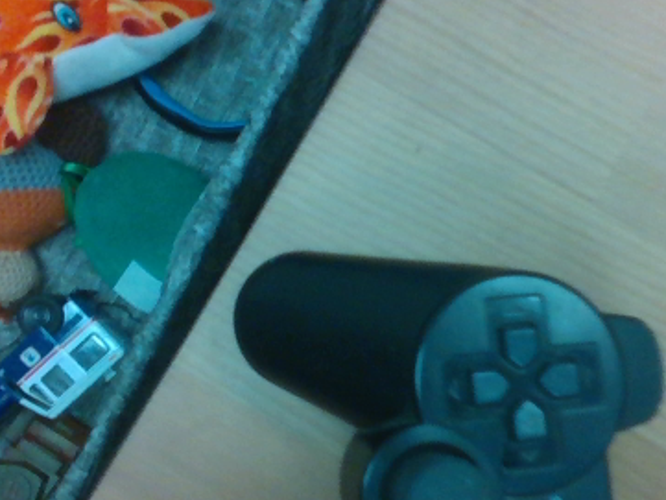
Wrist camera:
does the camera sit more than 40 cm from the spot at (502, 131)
no
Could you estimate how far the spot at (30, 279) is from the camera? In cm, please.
70.8 cm
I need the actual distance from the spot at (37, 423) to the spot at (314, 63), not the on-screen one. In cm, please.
36.4 cm
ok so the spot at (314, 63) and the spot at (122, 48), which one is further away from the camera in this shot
the spot at (122, 48)
